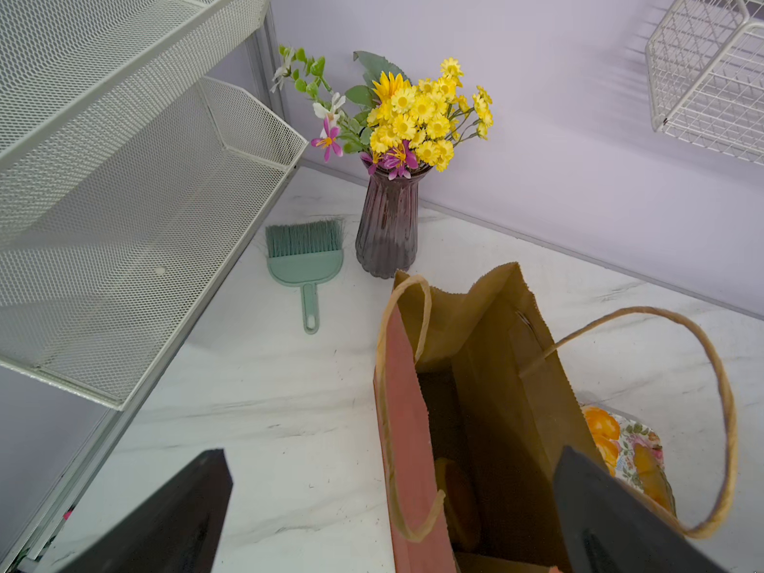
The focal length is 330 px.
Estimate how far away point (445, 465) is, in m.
0.397
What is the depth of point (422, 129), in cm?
32.2
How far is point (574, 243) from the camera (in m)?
0.626
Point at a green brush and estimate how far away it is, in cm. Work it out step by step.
Position in the image: (307, 255)
Edge pixels: (303, 224), (310, 333)
Size in the image = sqrt((310 - 303)^2 + (333 - 224)^2) = 109 px
Physical size ≈ 18.8 cm
Distance = focal length * physical size / size in the image = 330 * 18.8 / 109 = 56.9 cm
